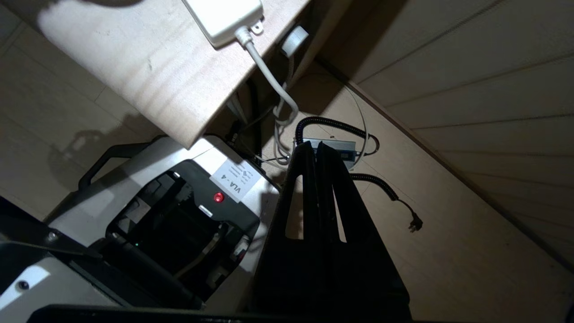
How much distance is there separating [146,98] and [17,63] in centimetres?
109.0

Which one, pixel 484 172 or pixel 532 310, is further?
pixel 532 310

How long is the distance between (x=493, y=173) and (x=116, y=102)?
1.304 m

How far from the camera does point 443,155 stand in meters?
1.062

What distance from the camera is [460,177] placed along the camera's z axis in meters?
1.141

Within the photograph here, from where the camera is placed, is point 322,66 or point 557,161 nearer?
point 557,161

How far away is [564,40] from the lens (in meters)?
0.411

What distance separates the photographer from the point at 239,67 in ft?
0.826

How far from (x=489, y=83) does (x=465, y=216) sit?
2.585ft

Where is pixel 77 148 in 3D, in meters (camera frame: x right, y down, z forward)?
(-0.732, -0.051, 1.002)

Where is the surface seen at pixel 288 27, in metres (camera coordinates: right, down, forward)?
(0.002, -0.121, 0.255)

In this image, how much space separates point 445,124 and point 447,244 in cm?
61.4

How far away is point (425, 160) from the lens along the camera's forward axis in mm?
1147

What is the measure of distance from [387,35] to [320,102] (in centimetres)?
43.6

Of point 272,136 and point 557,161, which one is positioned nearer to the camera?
point 557,161

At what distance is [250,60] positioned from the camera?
25.2cm

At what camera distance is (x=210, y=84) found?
0.252 meters

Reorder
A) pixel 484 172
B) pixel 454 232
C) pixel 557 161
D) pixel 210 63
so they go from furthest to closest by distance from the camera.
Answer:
pixel 454 232 > pixel 484 172 > pixel 557 161 > pixel 210 63

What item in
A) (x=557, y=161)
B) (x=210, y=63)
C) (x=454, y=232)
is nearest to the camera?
(x=210, y=63)

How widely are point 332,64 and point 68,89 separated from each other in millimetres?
909

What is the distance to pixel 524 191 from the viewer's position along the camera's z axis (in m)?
0.918

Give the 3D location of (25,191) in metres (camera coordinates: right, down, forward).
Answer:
(-0.906, 0.099, 0.990)

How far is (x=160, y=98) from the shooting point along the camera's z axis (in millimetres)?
249
